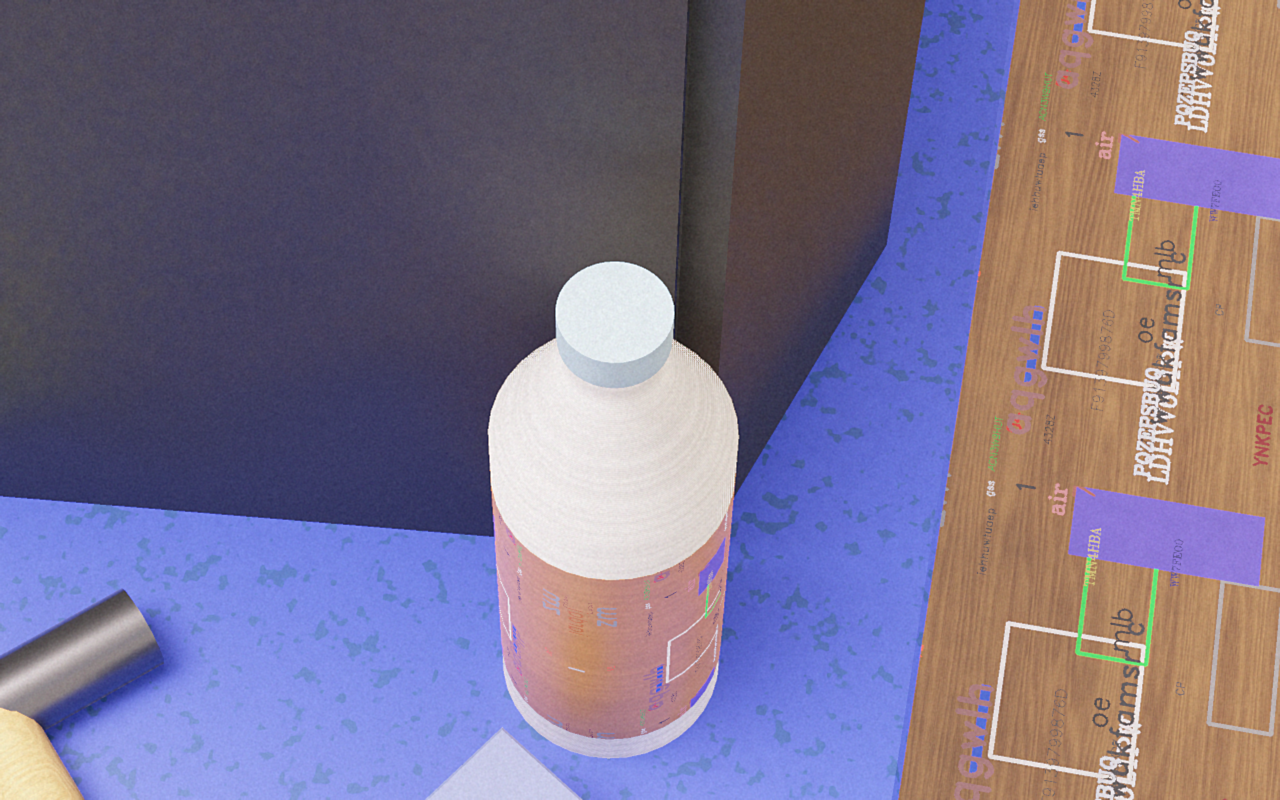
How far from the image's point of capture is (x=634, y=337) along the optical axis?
0.743m

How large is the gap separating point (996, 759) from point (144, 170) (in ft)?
3.425

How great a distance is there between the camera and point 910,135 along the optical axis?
1.030 m

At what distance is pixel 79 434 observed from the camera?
913 millimetres

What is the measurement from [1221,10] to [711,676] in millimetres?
1210

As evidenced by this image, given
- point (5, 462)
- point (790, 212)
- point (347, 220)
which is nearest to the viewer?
point (347, 220)

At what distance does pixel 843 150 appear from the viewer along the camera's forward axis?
873mm

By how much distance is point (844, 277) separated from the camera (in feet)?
3.152

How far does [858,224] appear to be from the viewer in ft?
3.094

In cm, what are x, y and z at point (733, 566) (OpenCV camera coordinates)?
(3.0, 5.4, 94.6)

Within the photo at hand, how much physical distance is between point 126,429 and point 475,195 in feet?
0.607

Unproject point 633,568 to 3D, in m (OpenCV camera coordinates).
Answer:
(-0.002, 0.046, 0.799)

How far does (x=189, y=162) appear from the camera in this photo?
775mm

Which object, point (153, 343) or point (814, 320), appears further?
point (814, 320)

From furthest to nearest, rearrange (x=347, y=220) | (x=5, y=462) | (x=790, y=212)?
(x=5, y=462) > (x=790, y=212) > (x=347, y=220)

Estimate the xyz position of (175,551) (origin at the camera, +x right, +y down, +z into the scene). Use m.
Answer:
(-0.149, 0.049, 0.946)

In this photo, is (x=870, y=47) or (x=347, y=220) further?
(x=870, y=47)

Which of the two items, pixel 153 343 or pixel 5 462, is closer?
pixel 153 343

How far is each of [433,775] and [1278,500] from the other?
1.018 meters

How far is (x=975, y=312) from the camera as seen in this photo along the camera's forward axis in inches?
74.06

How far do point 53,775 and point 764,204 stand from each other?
27.8cm

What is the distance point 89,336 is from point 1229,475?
110.2cm

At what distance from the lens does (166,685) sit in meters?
0.923
